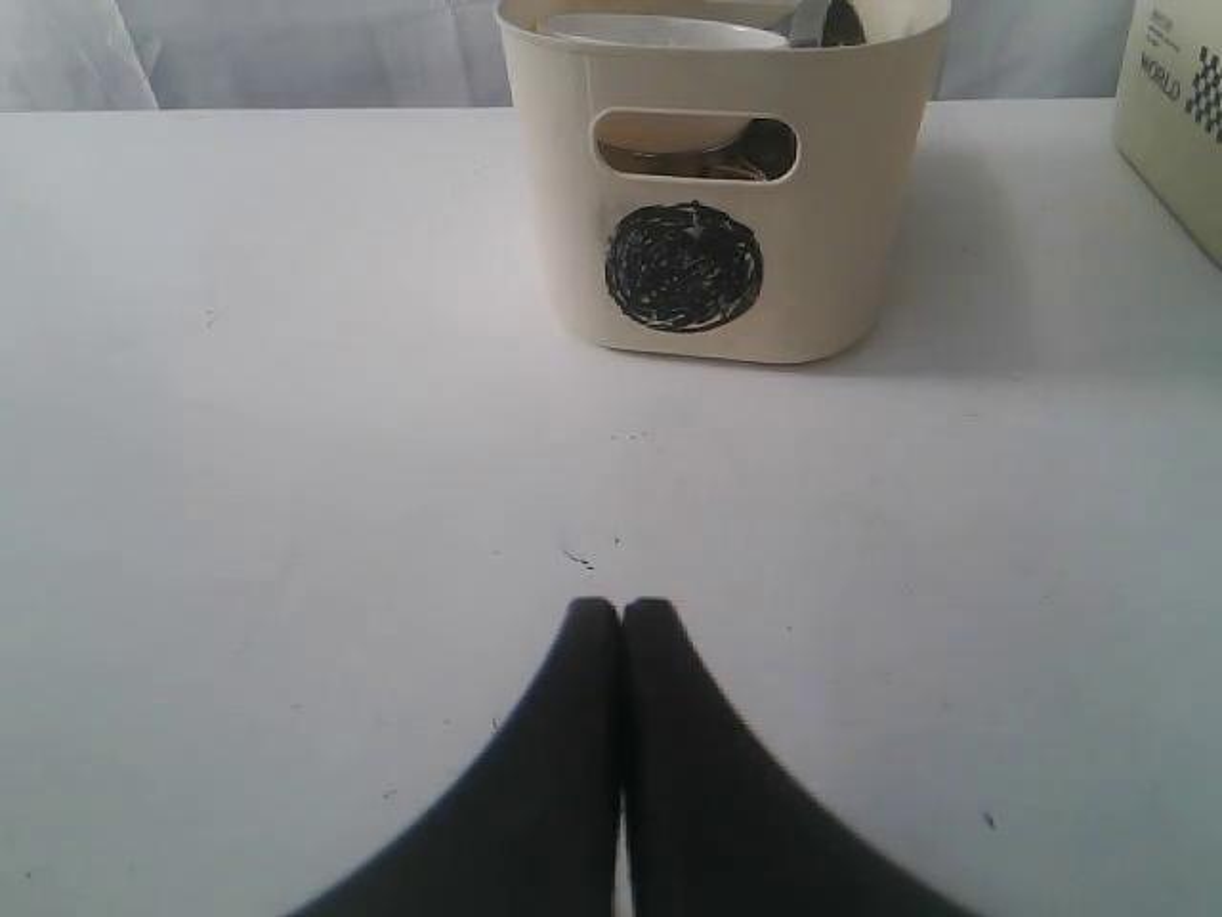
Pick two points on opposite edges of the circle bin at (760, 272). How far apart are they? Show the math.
Real span ≈ 15.1 cm
Opposite edges: (529, 181), (905, 181)
Span in the image = 905 − 529 = 376 px
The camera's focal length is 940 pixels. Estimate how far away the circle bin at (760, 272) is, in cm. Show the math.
Depth = focal length × real span ÷ span in the image = 940 × 15.1 ÷ 376 = 37.8 cm
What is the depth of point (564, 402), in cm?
40.9
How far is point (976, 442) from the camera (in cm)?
37.7
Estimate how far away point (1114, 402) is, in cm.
39.3
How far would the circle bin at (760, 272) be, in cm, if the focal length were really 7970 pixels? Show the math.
Depth = focal length × real span ÷ span in the image = 7970 × 15.1 ÷ 376 = 320.1 cm
